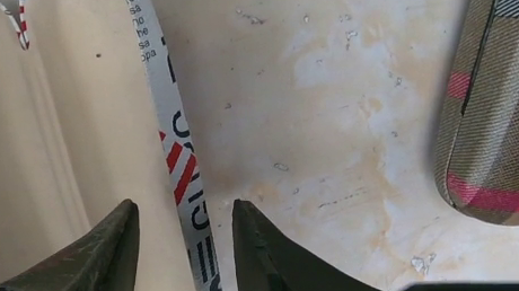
lateral offset of the plaid case seen at (499, 146) from the gripper fingers?
(1) right by 10.8 cm
(2) left by 10.8 cm
Answer:
1
What distance separates the plaid case seen at (499, 146) from the camera?
(1) 7.4 cm
(2) 15.2 cm
Answer:
2
